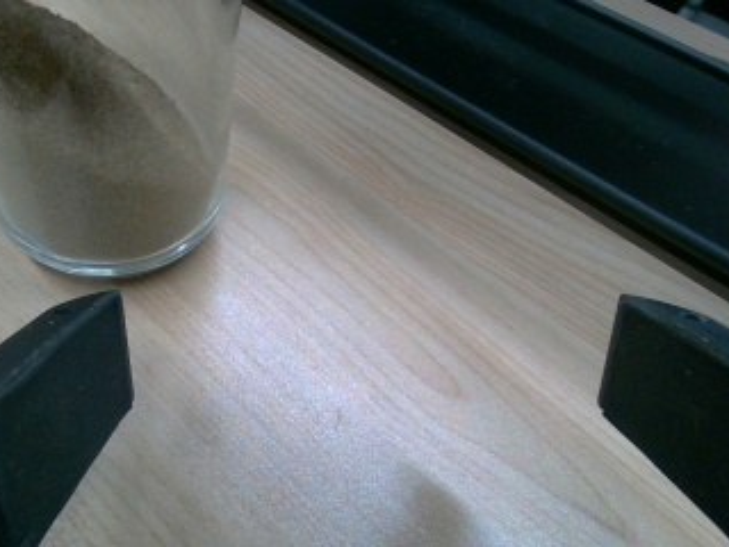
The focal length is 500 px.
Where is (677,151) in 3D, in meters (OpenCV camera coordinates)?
(0.144, -0.057, 0.242)

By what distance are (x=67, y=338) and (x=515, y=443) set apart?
0.356ft

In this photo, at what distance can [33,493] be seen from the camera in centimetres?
5.8

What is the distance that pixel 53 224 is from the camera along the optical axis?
10.5 centimetres

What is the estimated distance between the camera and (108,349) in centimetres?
7.8

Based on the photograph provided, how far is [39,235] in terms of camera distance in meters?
0.109

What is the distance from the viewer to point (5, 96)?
8.3 centimetres

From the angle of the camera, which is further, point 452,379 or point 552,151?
point 552,151

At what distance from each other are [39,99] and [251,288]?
70 millimetres

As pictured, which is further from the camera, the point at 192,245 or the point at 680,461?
the point at 192,245

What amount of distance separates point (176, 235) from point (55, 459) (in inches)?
2.79

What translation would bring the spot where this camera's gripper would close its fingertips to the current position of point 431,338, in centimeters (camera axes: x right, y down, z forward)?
(2.0, 1.2, 3.1)

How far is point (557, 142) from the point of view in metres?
0.219

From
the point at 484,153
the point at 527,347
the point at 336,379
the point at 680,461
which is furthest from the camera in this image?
the point at 484,153

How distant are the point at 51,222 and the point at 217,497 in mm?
71

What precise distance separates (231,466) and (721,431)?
8.7cm

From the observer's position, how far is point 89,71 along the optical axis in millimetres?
84

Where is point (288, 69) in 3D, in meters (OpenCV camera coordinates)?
(-0.034, -0.091, 0.217)

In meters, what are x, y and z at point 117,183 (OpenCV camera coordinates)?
(-0.053, -0.019, 0.102)

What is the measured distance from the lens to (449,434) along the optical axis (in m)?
0.126

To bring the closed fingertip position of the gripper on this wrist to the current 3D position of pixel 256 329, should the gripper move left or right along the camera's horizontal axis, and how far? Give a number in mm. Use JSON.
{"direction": "left", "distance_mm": 27}

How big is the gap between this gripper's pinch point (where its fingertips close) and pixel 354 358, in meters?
0.026

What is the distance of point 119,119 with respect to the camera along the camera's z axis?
3.65 inches

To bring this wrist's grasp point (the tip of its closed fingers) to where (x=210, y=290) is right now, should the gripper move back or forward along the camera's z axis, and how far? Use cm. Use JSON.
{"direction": "forward", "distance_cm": 2.0}

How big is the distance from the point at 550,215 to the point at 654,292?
0.045m

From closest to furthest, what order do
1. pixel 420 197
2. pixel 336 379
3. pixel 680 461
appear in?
pixel 680 461, pixel 336 379, pixel 420 197

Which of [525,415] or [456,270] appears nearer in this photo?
[525,415]
